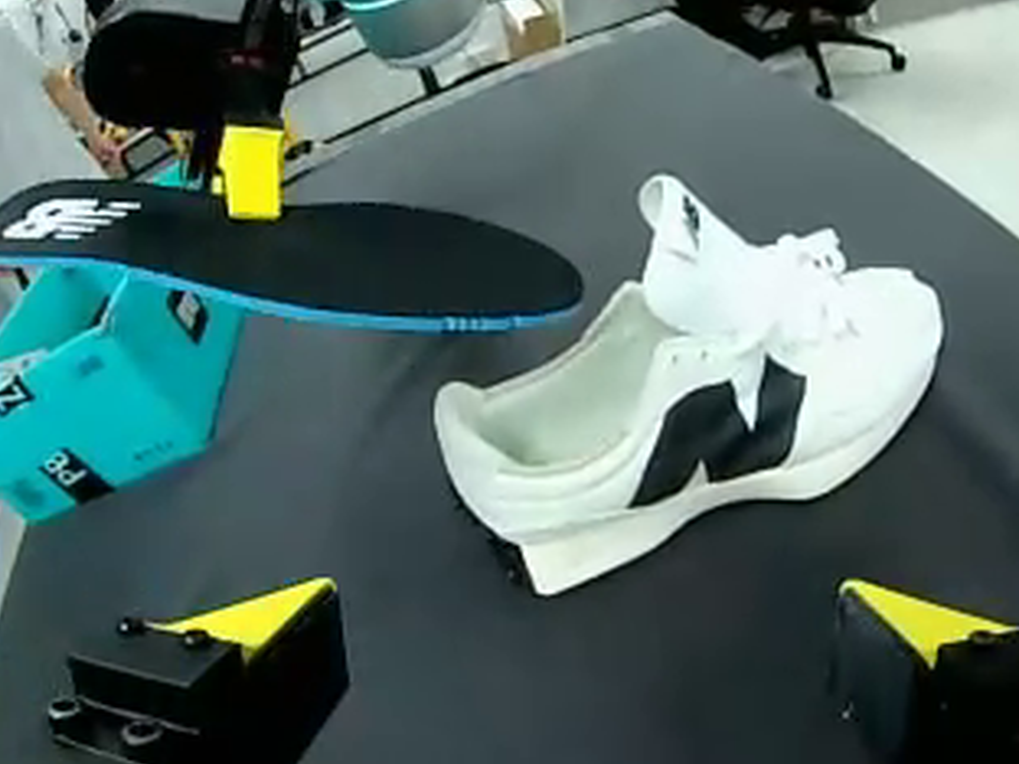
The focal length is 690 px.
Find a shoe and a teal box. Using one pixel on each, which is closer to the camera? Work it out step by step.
Shoe: at (752, 373), depth ≈ 33.2 cm
Teal box: at (122, 396), depth ≈ 49.2 cm
Depths: 33.2 < 49.2
Answer: shoe
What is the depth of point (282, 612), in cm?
8.4
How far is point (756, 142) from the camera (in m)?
0.659
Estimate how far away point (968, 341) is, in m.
0.396
